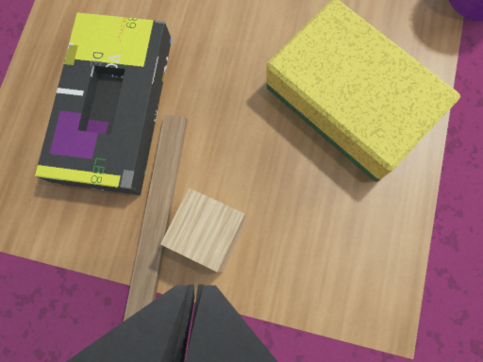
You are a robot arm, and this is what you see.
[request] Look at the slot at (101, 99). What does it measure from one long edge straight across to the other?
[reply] 0.7 in
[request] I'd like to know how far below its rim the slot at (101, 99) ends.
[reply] 0.4 in
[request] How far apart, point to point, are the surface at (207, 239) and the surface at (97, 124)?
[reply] 3.8 in
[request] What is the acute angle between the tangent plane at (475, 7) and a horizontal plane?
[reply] 86°
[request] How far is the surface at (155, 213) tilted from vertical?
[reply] 90°
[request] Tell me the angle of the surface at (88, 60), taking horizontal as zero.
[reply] 0°
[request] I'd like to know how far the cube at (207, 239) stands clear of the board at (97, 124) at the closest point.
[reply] 1.2 in
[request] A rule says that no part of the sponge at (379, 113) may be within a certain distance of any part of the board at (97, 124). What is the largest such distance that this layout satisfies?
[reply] 2.4 in
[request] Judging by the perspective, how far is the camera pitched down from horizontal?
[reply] 77°
